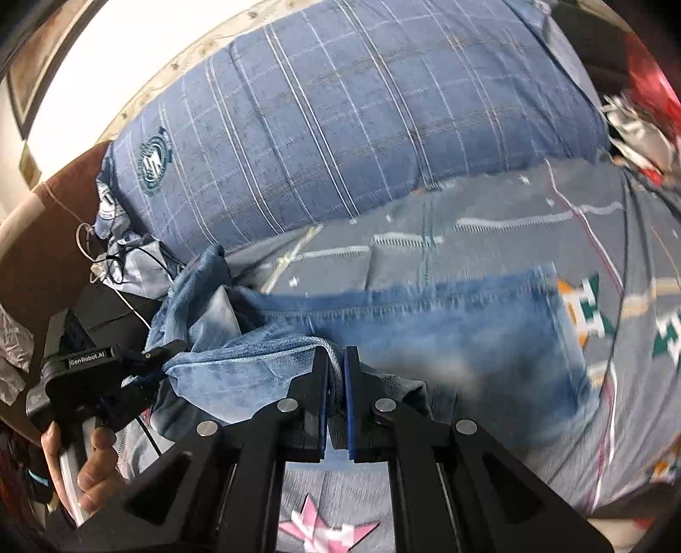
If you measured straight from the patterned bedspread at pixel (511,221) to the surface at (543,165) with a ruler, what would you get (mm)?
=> 175 millimetres
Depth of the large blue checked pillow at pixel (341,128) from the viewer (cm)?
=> 41 centimetres
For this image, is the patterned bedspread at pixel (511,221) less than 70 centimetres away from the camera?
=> yes
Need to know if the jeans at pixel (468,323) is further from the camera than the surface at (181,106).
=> no
